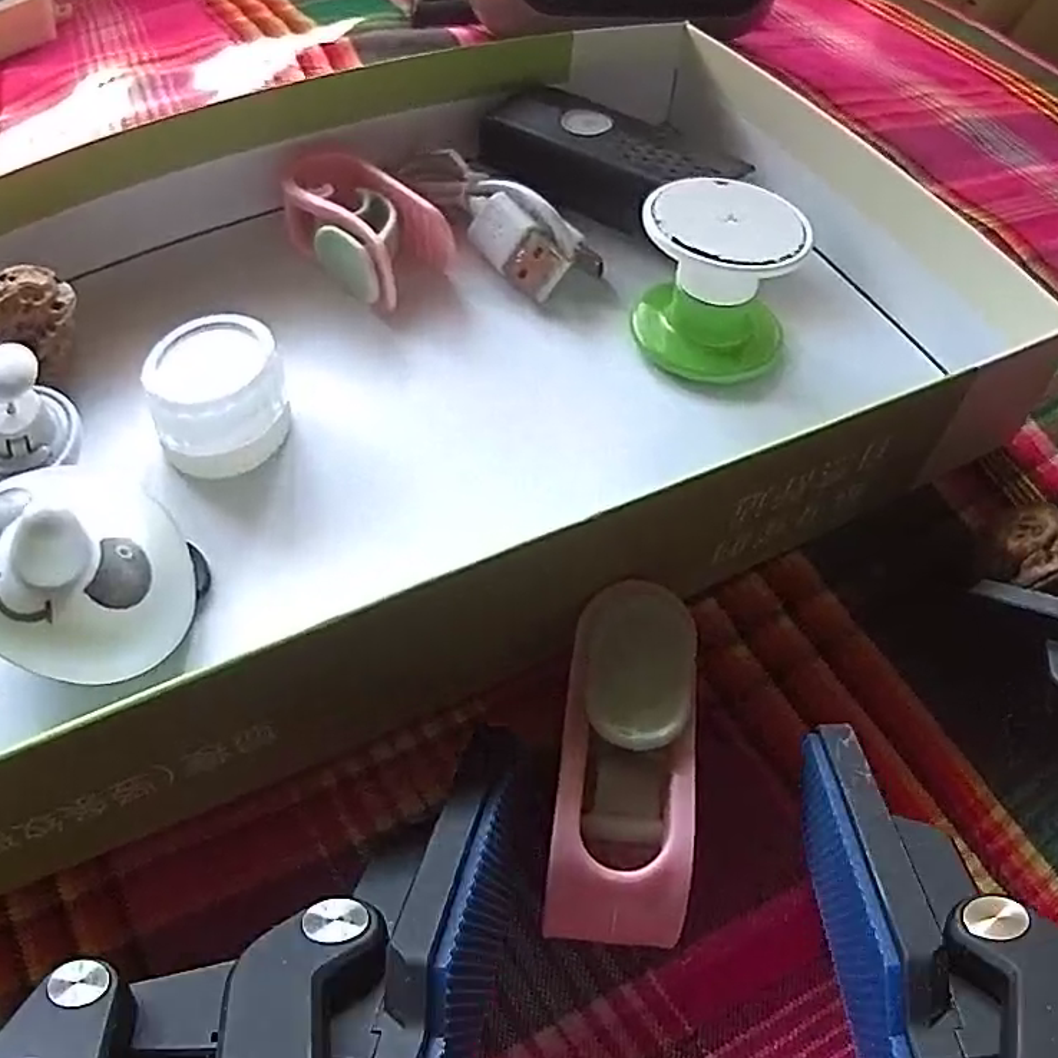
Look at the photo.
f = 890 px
Put a dot at the midpoint of the walnut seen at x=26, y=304 and the pink-and-mint plastic clip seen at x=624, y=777: is the walnut to the dot's left or right?
=> left
Making a two-panel strip of the pink-and-mint plastic clip and the walnut arranged as they are in the photo, which panel goes on the left, the walnut or the pink-and-mint plastic clip?
=> the walnut
